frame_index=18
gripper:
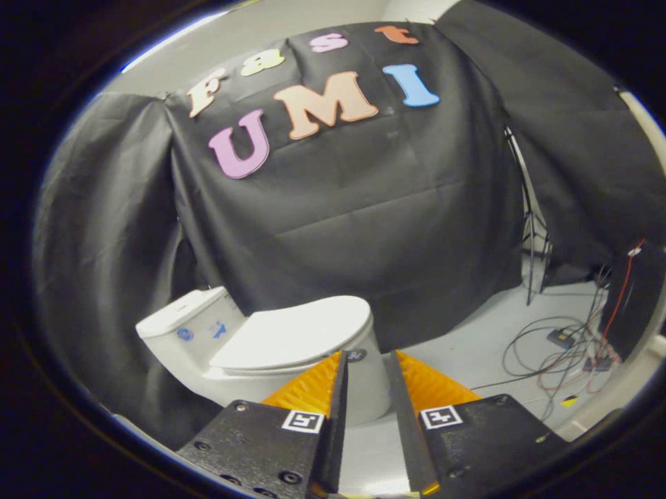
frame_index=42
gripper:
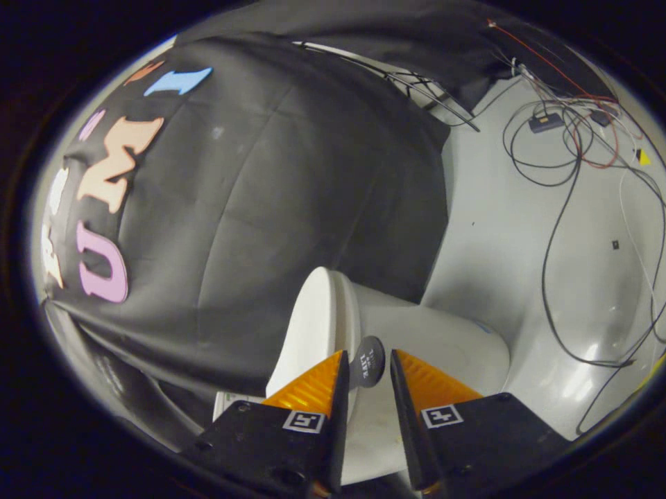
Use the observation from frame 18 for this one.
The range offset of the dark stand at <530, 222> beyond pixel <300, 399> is 71 cm.
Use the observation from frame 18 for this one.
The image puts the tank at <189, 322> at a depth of 46 cm.
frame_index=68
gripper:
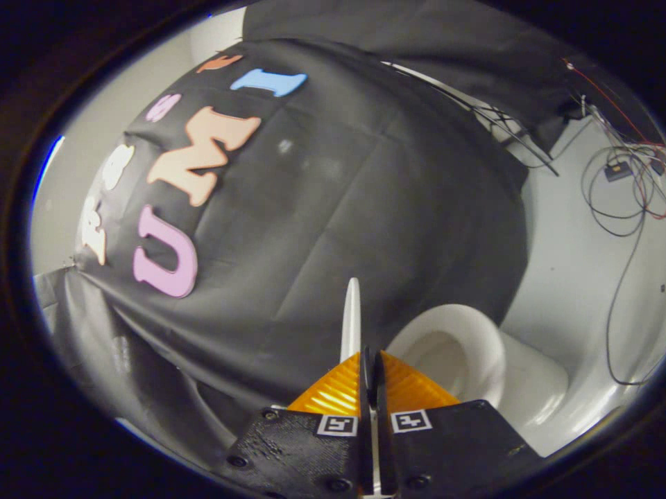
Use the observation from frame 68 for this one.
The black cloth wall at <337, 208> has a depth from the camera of 57 cm.
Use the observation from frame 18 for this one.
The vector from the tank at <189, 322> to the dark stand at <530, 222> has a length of 146 cm.
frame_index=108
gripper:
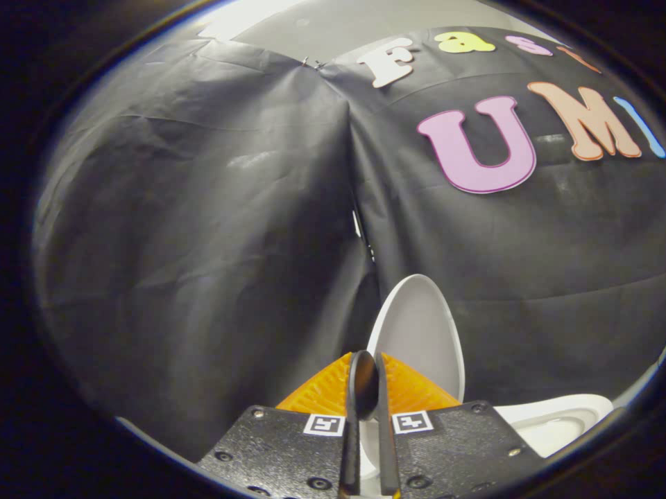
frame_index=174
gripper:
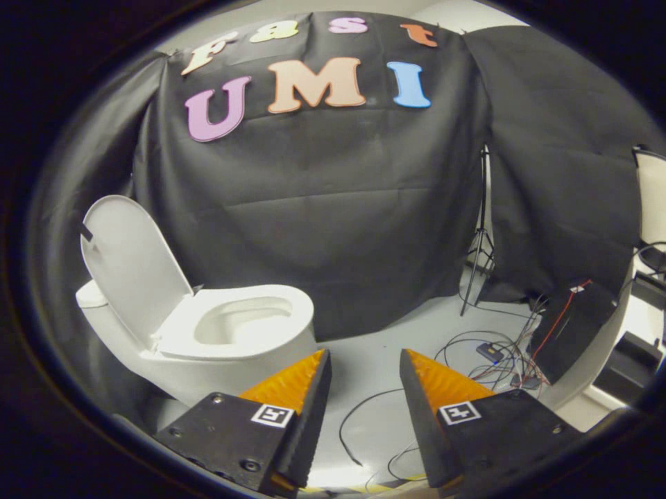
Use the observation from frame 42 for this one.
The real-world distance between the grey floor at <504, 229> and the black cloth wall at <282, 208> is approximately 57 cm.
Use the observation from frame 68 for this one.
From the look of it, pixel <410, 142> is 53 cm from the camera.
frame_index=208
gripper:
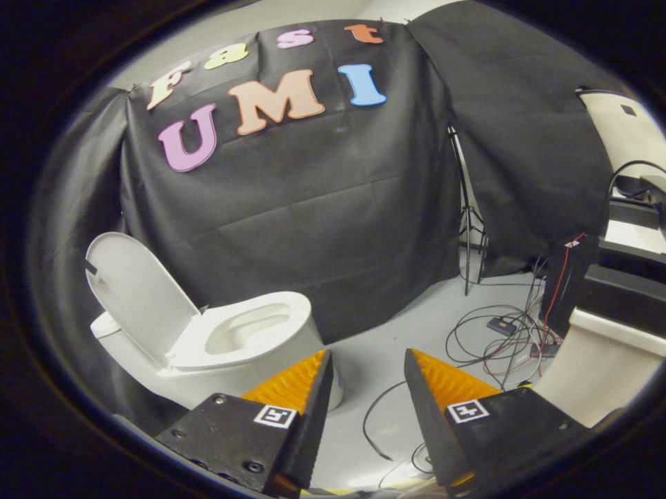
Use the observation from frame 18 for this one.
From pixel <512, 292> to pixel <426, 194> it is 79 cm.
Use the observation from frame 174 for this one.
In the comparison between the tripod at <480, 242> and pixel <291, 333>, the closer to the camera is pixel <291, 333>.
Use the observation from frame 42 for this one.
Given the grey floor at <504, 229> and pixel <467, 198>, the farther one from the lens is pixel <467, 198>.
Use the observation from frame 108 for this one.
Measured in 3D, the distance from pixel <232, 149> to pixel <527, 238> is 78 cm.
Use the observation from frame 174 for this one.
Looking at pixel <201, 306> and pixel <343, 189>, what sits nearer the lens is pixel <201, 306>.
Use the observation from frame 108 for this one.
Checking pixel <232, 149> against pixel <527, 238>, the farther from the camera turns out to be pixel <232, 149>.
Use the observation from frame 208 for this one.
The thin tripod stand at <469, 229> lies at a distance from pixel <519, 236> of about 29 cm.
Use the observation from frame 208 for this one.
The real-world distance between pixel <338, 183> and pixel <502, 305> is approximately 96 cm.
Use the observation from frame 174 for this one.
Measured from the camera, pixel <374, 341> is 91 cm away.
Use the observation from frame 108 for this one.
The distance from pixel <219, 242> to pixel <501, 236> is 62 cm.
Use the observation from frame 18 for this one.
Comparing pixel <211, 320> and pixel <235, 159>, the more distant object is pixel <235, 159>.
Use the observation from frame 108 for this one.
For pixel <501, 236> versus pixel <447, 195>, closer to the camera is pixel <501, 236>.
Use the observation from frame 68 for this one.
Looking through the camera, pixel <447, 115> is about 54 cm away.
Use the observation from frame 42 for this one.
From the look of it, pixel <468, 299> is 48 cm from the camera.
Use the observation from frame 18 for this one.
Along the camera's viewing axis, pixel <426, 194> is 74 cm out.
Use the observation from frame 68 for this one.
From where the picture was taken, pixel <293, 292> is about 59 cm away.
